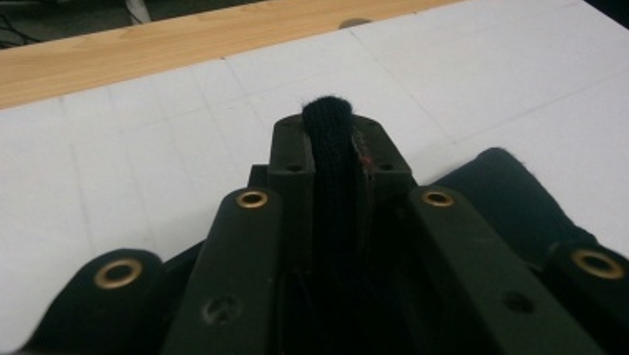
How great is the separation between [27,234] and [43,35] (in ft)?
4.801

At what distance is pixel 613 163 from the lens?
10.75 inches

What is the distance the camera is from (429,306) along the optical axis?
0.069 meters

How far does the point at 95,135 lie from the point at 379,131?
21.0 cm

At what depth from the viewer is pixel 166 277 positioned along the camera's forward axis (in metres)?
0.064

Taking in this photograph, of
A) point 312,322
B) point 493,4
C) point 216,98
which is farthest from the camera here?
point 493,4

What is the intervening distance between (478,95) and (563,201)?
106 millimetres

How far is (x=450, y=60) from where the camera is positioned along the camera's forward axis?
1.068ft

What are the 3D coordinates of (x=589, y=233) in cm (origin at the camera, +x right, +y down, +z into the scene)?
(17.6, 3.5, 23.4)

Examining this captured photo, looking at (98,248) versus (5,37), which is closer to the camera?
(98,248)

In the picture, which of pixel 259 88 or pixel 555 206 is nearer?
pixel 555 206

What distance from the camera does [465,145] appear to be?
0.267 metres

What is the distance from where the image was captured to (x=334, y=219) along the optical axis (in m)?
0.095

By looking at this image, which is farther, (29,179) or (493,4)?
(493,4)

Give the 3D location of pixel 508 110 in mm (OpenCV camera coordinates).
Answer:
(158, -55, 295)

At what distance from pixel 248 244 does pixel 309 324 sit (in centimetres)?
4.1

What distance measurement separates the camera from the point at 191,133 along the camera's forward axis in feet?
0.802

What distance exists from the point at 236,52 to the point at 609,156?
0.317 meters

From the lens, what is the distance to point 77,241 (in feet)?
0.633

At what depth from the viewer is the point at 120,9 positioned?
1388 mm

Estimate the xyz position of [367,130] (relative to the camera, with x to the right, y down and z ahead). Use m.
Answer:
(0.016, -0.014, 0.107)

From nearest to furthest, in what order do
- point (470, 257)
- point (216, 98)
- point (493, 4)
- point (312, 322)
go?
1. point (470, 257)
2. point (312, 322)
3. point (216, 98)
4. point (493, 4)

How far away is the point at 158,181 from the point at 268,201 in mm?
167
